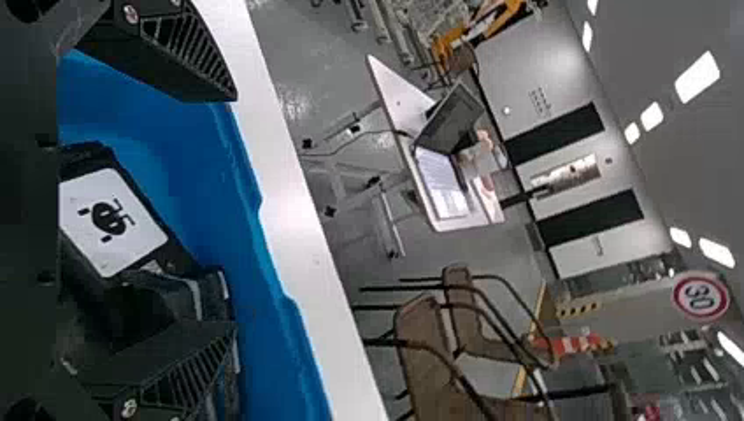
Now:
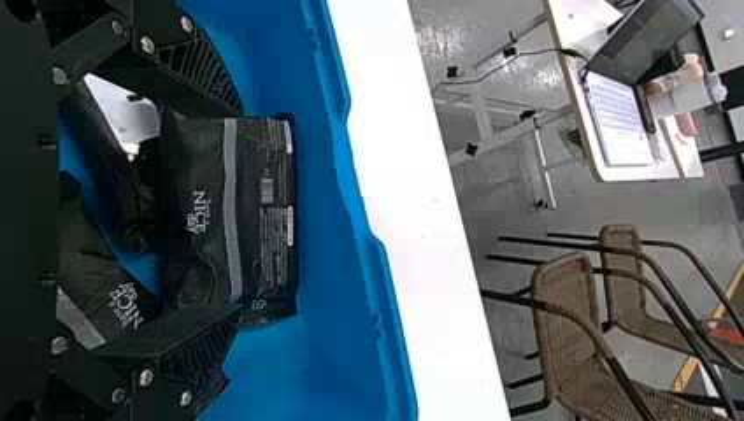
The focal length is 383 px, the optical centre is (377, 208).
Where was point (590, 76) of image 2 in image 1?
[418, 150]
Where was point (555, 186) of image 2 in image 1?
[402, 238]
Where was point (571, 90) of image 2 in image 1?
[405, 161]
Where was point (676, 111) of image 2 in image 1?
[480, 174]
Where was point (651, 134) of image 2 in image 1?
[465, 191]
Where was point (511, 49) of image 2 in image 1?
[355, 127]
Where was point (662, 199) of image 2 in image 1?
[483, 239]
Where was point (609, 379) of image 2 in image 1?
[464, 398]
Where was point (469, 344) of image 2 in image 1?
[356, 379]
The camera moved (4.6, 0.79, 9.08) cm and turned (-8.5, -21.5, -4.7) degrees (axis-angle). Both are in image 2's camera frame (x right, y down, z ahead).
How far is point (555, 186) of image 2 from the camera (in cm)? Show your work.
In image 1: (402, 238)
Lens distortion: small
Without the rotation = (402, 238) rotated by (8.5, 21.5, 4.7) degrees = (557, 189)
Disparity in y = 189 - 186 = 3 px, too small to triangulate
Depth by eye: about 228.1 cm
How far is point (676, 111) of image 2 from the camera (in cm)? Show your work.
In image 1: (480, 174)
Lens distortion: small
Without the rotation = (480, 174) rotated by (8.5, 21.5, 4.7) degrees = (673, 119)
Disparity in y = 119 - 111 = 8 px, too small to triangulate
Depth by eye: about 116.3 cm
